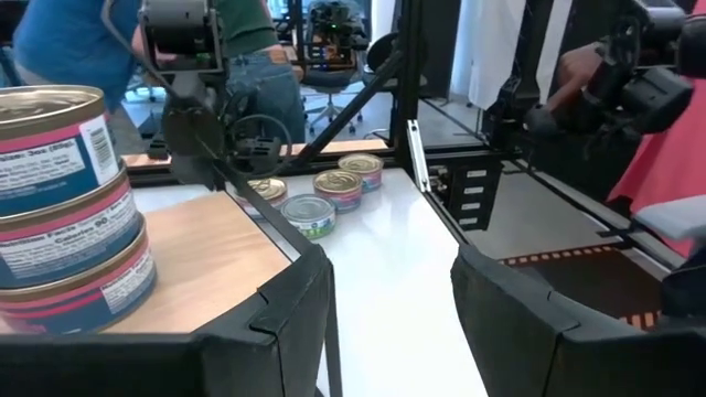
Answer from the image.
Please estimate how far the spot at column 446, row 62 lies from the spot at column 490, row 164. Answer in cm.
Straight line: 323.1 centimetres.

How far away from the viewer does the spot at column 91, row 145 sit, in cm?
18.2 centimetres.

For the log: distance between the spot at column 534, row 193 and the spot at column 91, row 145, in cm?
Approximately 296.0 centimetres.

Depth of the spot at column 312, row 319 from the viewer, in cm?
Its depth is about 8.1 centimetres.

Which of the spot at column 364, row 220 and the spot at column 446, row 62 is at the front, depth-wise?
The closer one is the spot at column 364, row 220.

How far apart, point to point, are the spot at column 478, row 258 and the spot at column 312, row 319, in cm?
It comes to 4.5 centimetres.

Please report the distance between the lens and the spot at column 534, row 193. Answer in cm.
It's 273.1 centimetres away.

